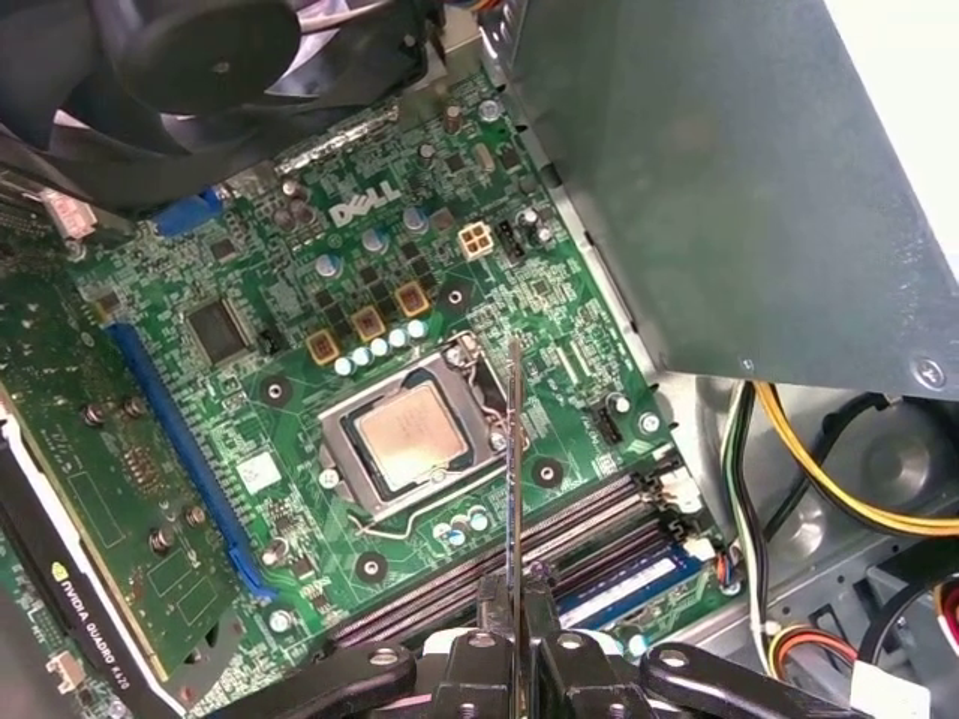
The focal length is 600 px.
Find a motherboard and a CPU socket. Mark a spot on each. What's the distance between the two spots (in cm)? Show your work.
Motherboard: pixel (255, 397), depth ~ 22.0 cm
CPU socket: pixel (411, 438), depth ~ 21.7 cm
Difference across the image ~ 6.0 cm
Depth difference = 22.0 - 21.7 = 0.3 cm
Total distance = sqrt(difference across the image**2 + depth difference**2) = sqrt(6.0**2 + 0.3**2) = 6.0 cm
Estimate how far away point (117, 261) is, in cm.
21.5
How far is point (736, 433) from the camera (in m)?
0.221
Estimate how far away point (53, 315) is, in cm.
17.7
